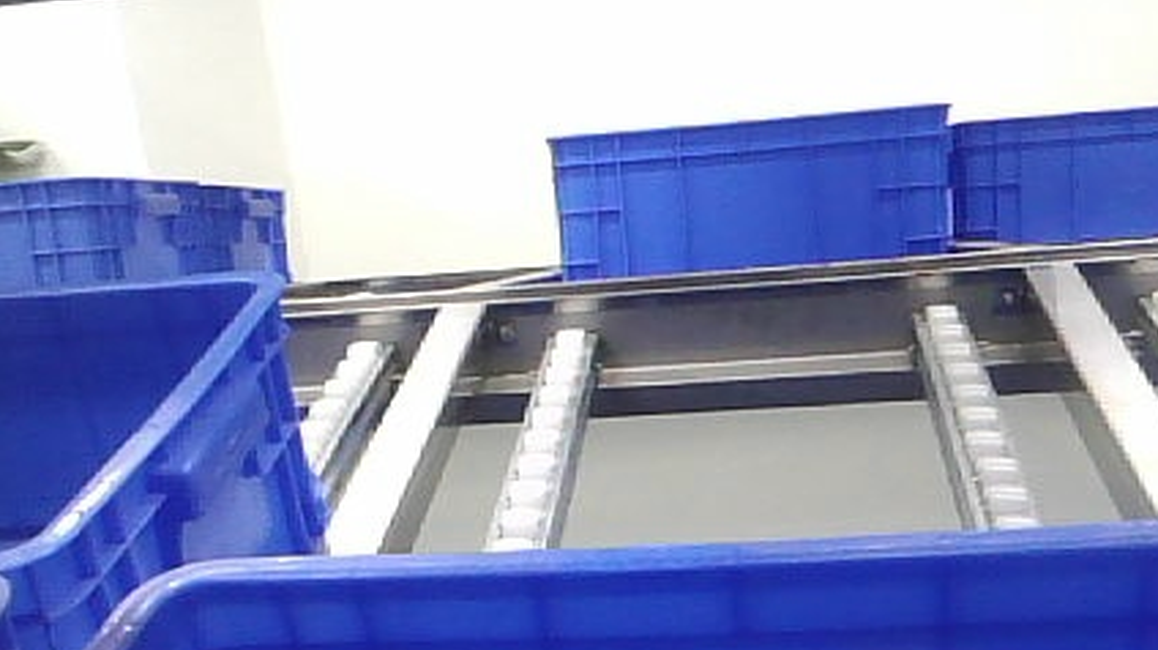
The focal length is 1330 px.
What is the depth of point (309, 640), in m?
0.48
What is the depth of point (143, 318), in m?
0.78
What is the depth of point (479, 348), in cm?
106.8
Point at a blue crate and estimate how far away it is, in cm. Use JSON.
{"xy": [815, 187], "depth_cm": 138.8}
